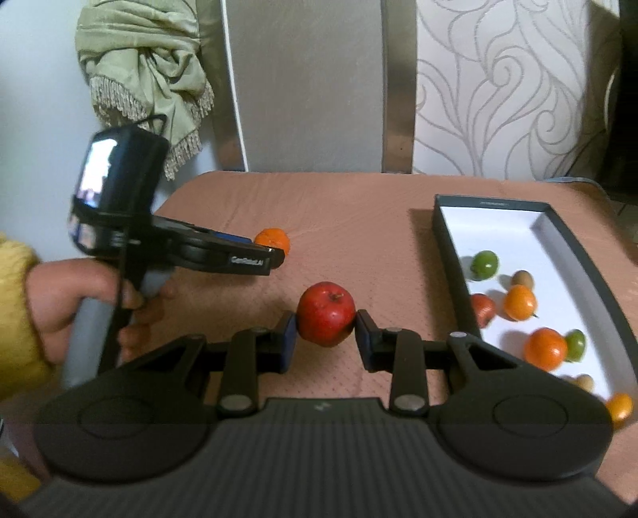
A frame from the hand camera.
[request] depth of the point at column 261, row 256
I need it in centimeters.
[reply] Looks like 21.6 cm.
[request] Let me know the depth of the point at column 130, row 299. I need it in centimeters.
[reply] It's roughly 15.7 cm from the lens.
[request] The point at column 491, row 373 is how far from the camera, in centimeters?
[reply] The point at column 491, row 373 sits about 6.1 cm away.
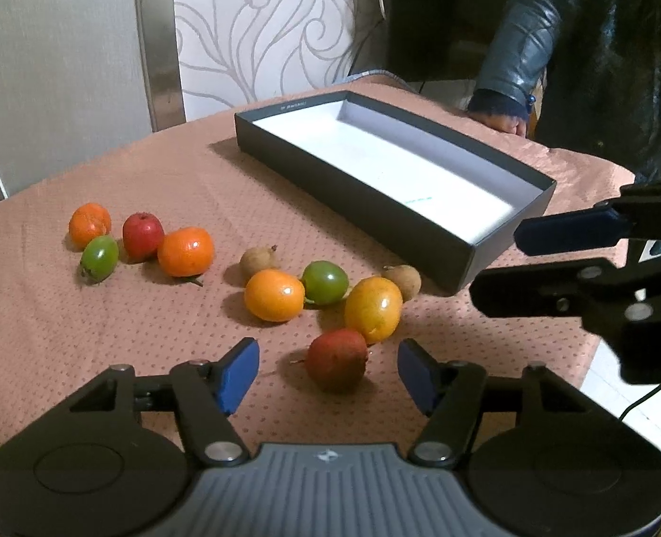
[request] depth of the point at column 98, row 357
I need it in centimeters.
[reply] Looks like 17.6 cm.
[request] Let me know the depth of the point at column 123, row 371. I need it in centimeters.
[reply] It's roughly 9.0 cm from the lens.
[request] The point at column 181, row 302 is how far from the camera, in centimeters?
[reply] The point at column 181, row 302 sits about 21.5 cm away.
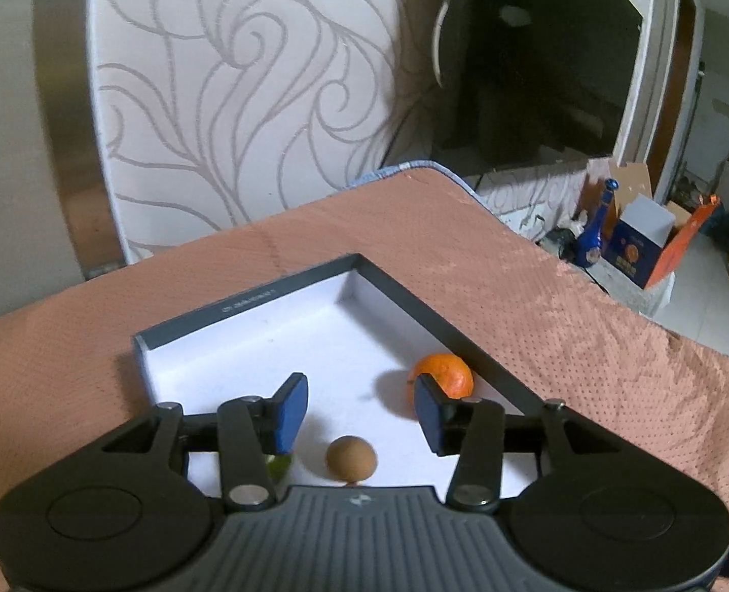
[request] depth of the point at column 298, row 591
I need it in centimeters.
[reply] Looks like 4.0 cm.
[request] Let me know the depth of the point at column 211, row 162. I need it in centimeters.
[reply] It's roughly 43.5 cm from the lens.
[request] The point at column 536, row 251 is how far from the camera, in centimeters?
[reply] The point at column 536, row 251 sits about 40.2 cm away.
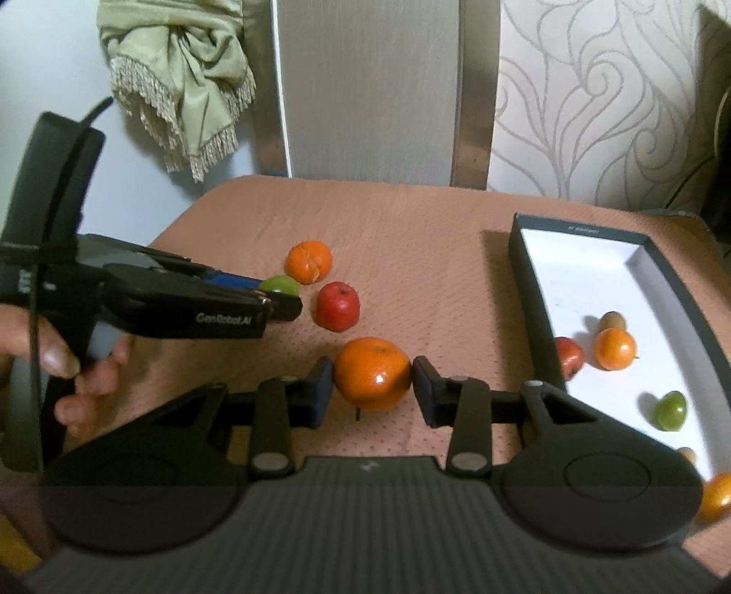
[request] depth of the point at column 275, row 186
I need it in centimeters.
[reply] Looks like 47.6 cm.
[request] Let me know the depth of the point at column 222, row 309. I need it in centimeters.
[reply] It's roughly 14.2 cm from the lens.
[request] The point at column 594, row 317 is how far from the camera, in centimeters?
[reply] The point at column 594, row 317 sits about 24.9 cm away.
